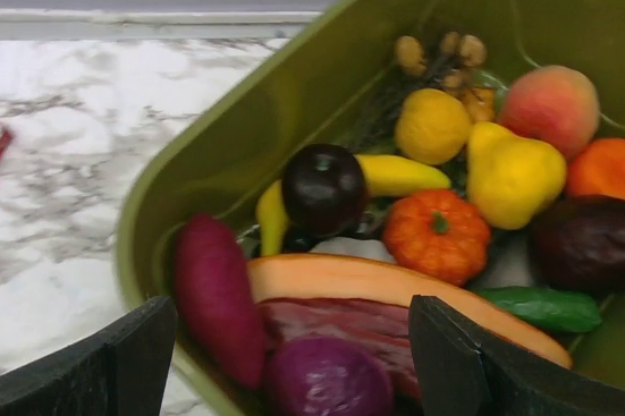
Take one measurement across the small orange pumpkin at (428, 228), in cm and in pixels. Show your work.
True size: about 7.4 cm
Opposite edges: (389, 215), (485, 249)
Size in pixels = sqrt((485 - 389)^2 + (249 - 215)^2) = 102 px
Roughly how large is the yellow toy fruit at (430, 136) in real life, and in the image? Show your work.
True size: about 5.5 cm
Opposite edges: (422, 162), (444, 92)
Size in pixels = sqrt((444 - 422)^2 + (162 - 92)^2) = 73 px
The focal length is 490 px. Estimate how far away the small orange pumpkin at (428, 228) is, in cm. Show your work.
Distance from the camera = focal length * true size / size in pixels = 490 * 7.4 / 102 = 35.5 cm
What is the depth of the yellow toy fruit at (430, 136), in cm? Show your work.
Distance from the camera = focal length * true size / size in pixels = 490 * 5.5 / 73 = 36.9 cm
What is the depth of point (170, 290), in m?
0.295
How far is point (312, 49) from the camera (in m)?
0.304
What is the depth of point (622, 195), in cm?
36.9
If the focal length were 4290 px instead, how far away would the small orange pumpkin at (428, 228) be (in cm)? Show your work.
Distance from the camera = focal length * true size / size in pixels = 4290 * 7.4 / 102 = 311.2 cm
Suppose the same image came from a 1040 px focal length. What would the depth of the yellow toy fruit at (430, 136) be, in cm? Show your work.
Distance from the camera = focal length * true size / size in pixels = 1040 * 5.5 / 73 = 78.4 cm
